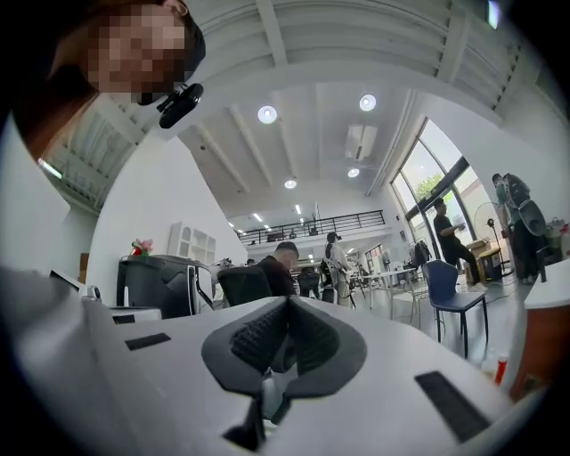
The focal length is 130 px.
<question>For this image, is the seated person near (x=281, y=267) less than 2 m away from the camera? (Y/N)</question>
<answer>Y</answer>
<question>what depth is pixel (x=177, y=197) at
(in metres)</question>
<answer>2.25</answer>
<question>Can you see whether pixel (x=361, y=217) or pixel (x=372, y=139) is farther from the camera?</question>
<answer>pixel (x=361, y=217)</answer>
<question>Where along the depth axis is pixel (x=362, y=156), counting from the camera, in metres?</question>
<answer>5.02</answer>
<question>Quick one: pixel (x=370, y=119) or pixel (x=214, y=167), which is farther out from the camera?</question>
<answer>pixel (x=214, y=167)</answer>
